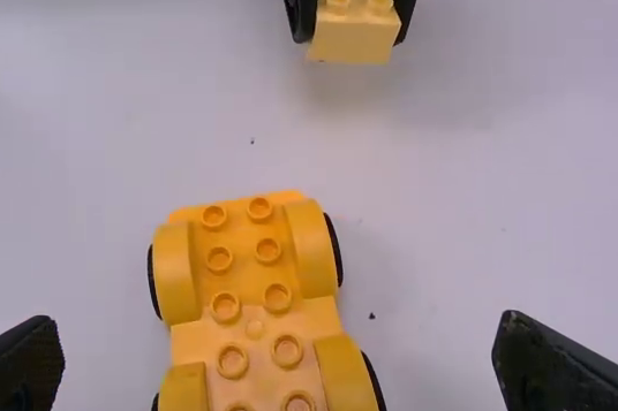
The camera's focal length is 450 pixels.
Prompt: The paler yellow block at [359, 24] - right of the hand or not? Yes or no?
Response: Yes.

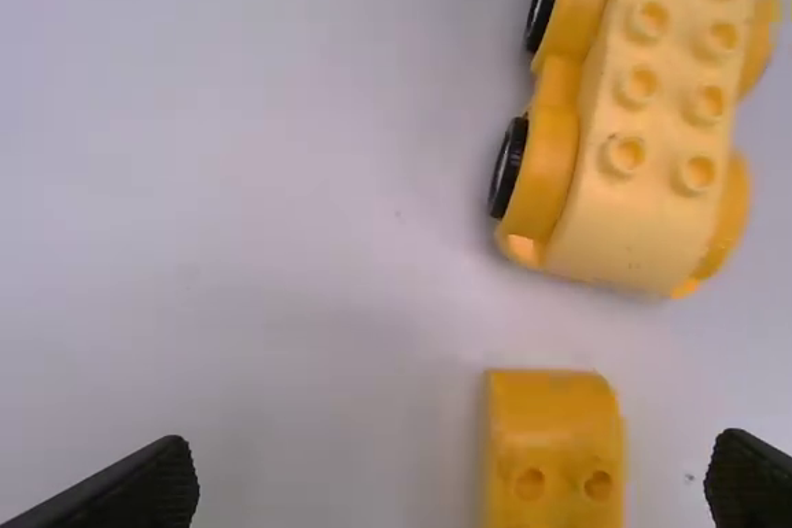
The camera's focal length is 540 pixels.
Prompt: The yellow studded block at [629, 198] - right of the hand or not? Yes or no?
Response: Yes.

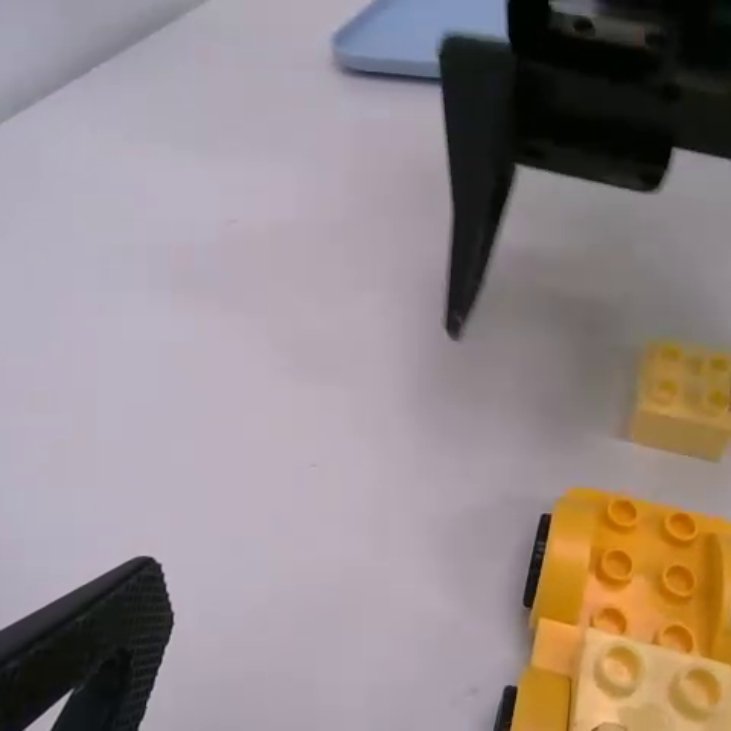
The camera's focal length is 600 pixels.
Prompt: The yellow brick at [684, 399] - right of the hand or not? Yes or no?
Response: Yes.

